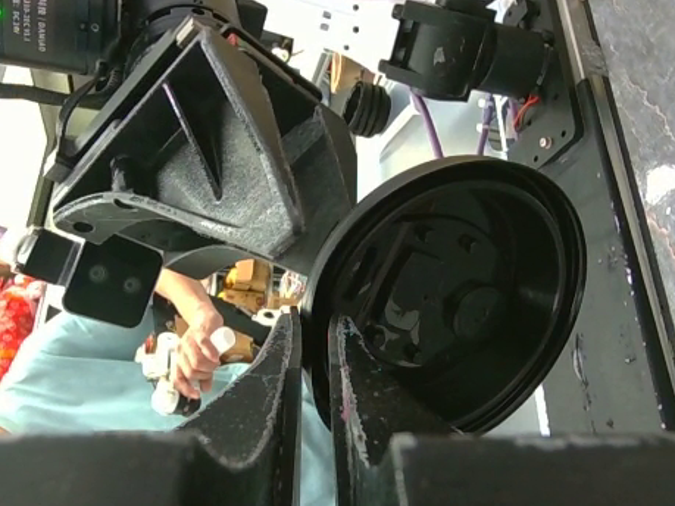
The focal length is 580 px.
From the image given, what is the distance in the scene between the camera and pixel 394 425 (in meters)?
0.079

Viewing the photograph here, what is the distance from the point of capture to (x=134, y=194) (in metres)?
0.198

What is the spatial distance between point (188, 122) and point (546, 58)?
430 millimetres

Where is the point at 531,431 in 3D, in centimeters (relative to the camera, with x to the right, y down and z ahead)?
(16.8, 15.5, 50.2)

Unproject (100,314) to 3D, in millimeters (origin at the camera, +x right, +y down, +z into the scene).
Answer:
(-111, 29, 268)

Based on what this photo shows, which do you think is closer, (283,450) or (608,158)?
(283,450)

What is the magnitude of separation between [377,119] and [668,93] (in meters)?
0.580

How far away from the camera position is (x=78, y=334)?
3.363 ft

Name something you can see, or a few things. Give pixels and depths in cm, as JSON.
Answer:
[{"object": "lid", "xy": [456, 289], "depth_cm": 17.2}]

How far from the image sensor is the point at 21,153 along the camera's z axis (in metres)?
4.425

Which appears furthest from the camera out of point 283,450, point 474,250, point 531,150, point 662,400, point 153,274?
point 531,150

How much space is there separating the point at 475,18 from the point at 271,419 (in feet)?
1.570

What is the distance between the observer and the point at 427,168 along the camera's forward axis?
0.488 feet

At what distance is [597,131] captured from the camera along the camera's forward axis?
46.5cm

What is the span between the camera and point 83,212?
0.695 ft

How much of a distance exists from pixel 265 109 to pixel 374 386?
111 millimetres

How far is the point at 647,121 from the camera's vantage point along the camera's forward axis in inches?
16.37

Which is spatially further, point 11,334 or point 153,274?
point 11,334
